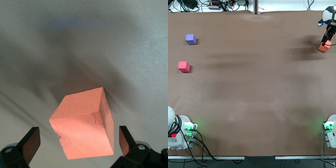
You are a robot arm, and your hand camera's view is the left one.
1. How much should the end effector move right or left, up or down, and forward or back to get to the orange block at (83, 124) in cm?
right: 0.4; up: 2.0; back: 1.8
